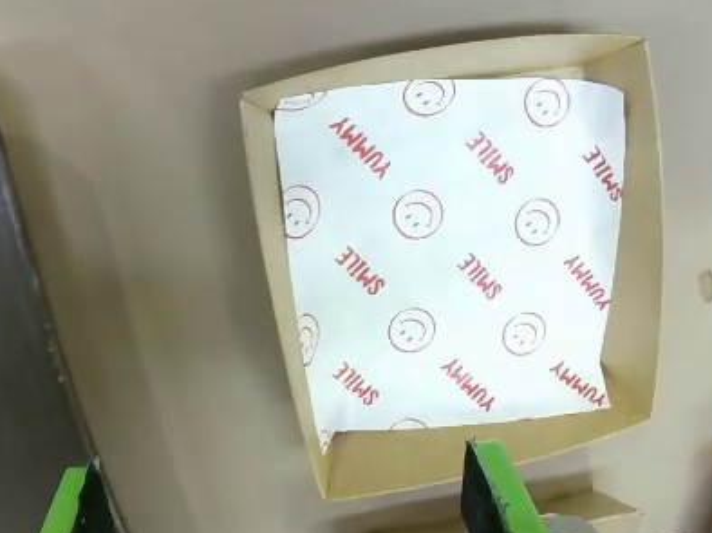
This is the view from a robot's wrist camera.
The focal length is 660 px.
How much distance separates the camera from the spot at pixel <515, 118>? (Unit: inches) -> 8.8 in.
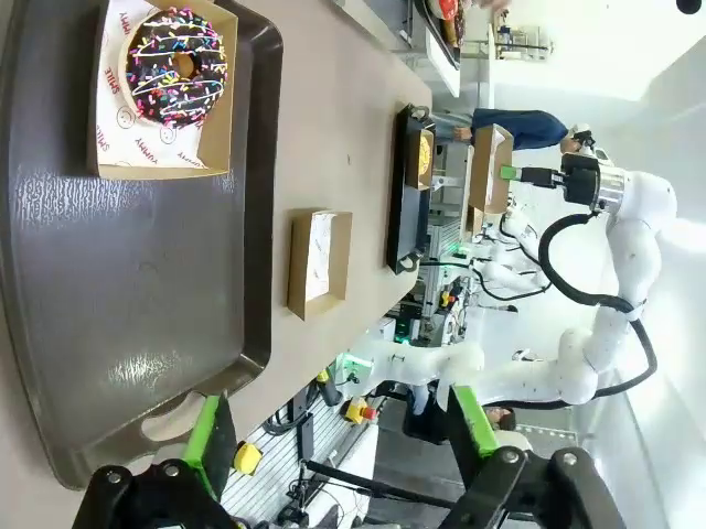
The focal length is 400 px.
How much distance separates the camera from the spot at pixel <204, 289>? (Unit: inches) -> 14.5 in.
